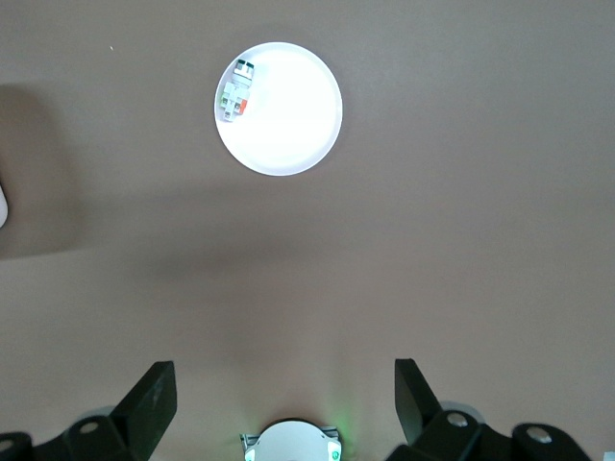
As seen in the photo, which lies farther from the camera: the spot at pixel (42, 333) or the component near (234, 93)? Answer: the spot at pixel (42, 333)
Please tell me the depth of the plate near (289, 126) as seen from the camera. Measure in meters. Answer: 0.554 m
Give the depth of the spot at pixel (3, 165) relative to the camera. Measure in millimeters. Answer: 565 mm
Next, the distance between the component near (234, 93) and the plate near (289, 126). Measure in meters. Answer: 0.092 m
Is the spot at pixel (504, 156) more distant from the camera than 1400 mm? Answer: no
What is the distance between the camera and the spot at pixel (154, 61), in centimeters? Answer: 52.9 cm
